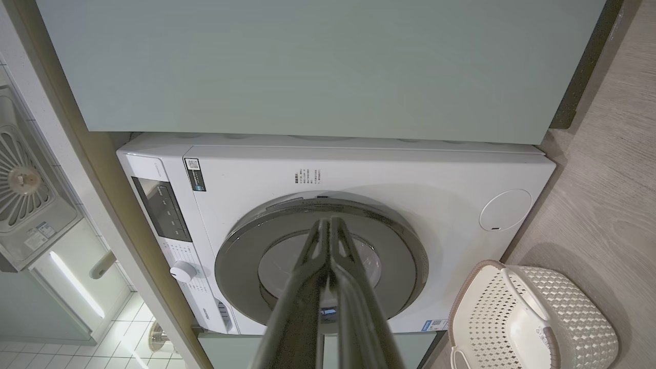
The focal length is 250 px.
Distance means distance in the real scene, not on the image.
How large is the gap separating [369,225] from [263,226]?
8.00 inches

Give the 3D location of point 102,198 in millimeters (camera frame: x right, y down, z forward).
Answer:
(-412, 24, 446)

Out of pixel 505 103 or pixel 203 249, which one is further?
pixel 203 249

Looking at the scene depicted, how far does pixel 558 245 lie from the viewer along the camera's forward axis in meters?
0.48

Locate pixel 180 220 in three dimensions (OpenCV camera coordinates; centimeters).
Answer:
(-30.5, 7.3, 51.5)

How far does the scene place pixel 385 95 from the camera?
379mm

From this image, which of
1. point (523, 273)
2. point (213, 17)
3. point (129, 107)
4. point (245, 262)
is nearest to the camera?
point (213, 17)

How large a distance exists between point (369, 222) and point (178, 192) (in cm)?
36.7

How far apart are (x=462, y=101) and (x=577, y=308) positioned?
1.246 feet

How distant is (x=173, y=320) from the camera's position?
0.65m

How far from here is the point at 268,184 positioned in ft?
1.45

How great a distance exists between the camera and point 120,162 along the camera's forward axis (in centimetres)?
47.6

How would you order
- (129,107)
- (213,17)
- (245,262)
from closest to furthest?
(213,17) < (129,107) < (245,262)

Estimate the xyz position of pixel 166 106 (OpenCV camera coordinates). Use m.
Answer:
(-0.246, -0.120, 0.378)

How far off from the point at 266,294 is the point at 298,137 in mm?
420

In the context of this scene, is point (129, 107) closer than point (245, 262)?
Yes

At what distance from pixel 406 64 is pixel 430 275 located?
49.4cm

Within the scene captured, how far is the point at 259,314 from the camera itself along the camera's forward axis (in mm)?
648

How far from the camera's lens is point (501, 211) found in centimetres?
51.5

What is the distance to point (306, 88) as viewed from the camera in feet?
1.21

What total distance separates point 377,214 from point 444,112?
20.6 cm

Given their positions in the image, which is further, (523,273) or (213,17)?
(523,273)

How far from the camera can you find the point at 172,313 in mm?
644
